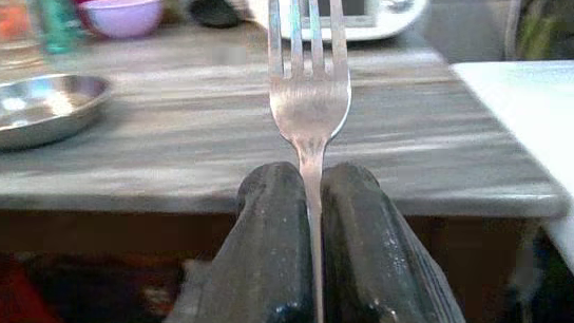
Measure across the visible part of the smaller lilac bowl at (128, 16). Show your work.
Physical size ≈ 12.5 cm
Edge pixels: (90, 20), (161, 13)
Size in pixels = sqrt((161 - 90)^2 + (20 - 13)^2) = 71 px
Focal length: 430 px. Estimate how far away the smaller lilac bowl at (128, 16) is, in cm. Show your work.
Depth = focal length * physical size / size in pixels = 430 * 12.5 / 71 = 75.7 cm
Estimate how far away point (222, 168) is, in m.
0.335
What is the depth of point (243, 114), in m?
0.431
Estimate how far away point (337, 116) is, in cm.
12.0
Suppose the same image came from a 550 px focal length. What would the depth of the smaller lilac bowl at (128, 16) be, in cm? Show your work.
Depth = focal length * physical size / size in pixels = 550 * 12.5 / 71 = 96.8 cm
